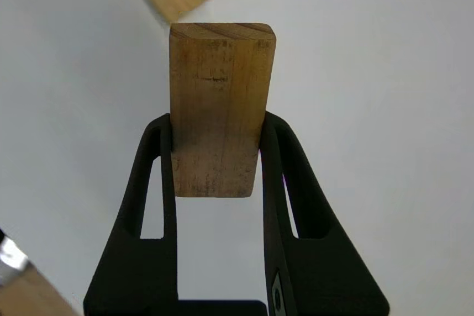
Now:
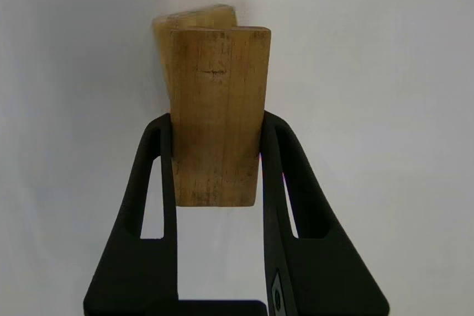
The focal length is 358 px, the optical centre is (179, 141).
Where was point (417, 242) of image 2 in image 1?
[432, 64]
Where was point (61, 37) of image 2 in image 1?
[88, 4]
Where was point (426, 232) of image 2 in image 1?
[436, 52]
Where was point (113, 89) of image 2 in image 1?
[134, 27]
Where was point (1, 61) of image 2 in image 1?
[56, 36]
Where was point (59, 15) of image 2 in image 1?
out of view
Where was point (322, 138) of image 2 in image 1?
[304, 4]
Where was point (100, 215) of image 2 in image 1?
hidden
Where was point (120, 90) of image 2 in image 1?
[140, 25]
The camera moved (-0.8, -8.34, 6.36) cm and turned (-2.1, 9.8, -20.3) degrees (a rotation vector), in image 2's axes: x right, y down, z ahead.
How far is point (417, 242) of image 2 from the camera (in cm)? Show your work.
In image 1: (432, 64)
Lens distortion: small
Corrected for the turn = (432, 64) rotated by (2.1, -9.8, 20.3) degrees = (363, 133)
Disparity in y = 133 - 242 = -109 px
Pixels from centre = 133 - 141 = -8 px
Depth = (focal length × move down - pixels from centre × move ahead) / disparity = (358 × (-8.34) - (-8) × 6.36) / (-109) = (-2985.72 - (-50.88)) / (-109) = -2934.84 / (-109) = 26.9 cm
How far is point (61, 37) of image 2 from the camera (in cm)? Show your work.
In image 1: (88, 4)
Lens distortion: small
Corrected for the turn = (88, 4) rotated by (2.1, -9.8, 20.3) degrees = (79, -54)
Disparity in y = -54 - 37 = -91 px
Pixels from centre = -54 - 141 = -195 px
Depth = (focal length × move down - pixels from centre × move ahead) / disparity = (358 × (-8.34) - (-195) × 6.36) / (-91) = (-2985.72 - (-1240.2)) / (-91) = -1745.52 / (-91) = 19.2 cm
